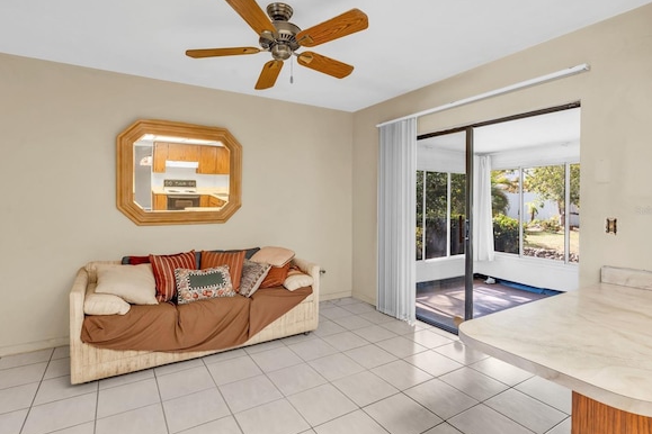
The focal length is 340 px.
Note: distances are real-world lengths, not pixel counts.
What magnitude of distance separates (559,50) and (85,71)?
13.3 feet

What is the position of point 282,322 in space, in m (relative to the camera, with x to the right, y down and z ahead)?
(-0.43, 1.01, 3.31)

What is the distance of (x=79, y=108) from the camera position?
10.1 ft

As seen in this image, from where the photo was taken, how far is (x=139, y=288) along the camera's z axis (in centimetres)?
272

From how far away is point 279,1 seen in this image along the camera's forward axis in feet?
6.89

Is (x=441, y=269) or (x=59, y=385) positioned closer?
(x=59, y=385)

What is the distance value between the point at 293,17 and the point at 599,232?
2.57 metres

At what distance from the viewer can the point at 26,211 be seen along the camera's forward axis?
2936 mm

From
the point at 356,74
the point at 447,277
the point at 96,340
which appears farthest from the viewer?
the point at 447,277

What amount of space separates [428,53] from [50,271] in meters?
3.86

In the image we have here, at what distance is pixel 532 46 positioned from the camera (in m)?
2.75

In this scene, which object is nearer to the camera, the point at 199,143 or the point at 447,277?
the point at 199,143

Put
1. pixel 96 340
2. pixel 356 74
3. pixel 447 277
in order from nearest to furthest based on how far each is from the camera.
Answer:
1. pixel 96 340
2. pixel 356 74
3. pixel 447 277

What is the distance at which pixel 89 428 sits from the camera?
200cm

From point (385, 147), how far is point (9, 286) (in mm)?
3964

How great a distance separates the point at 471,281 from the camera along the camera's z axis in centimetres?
347

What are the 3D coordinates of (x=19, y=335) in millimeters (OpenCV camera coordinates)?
(-2709, 1048, 2955)

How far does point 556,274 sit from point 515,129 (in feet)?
7.00

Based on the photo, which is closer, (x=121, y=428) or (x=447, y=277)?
(x=121, y=428)

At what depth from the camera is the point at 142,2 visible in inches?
83.7

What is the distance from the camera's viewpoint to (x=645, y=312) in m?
1.70

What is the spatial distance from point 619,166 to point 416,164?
5.78ft

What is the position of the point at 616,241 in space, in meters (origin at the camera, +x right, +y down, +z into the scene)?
(1.94, 0.16, 2.35)
